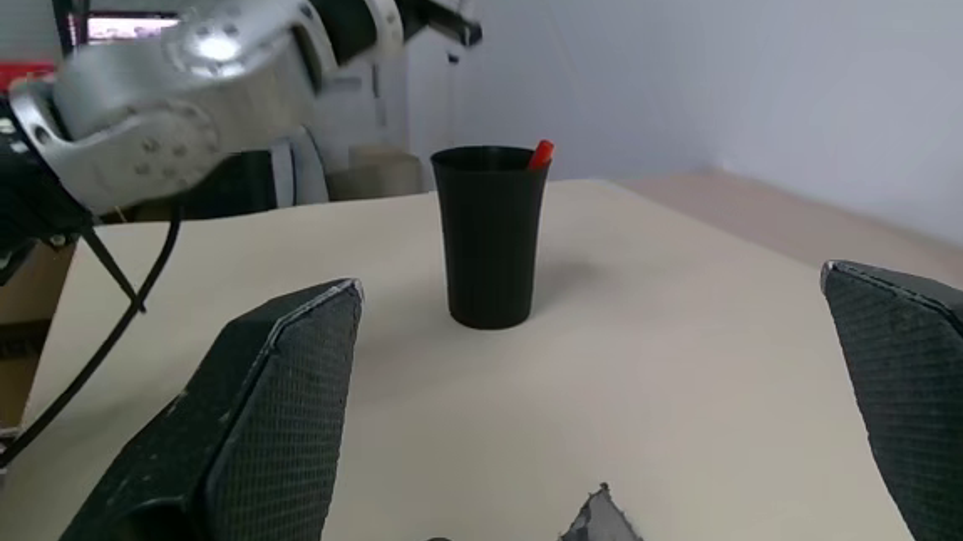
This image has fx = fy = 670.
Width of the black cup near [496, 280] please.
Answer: 2.5 inches
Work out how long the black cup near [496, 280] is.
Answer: Probably 5.3 inches.
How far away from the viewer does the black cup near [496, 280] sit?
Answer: Its depth is about 18.2 inches.
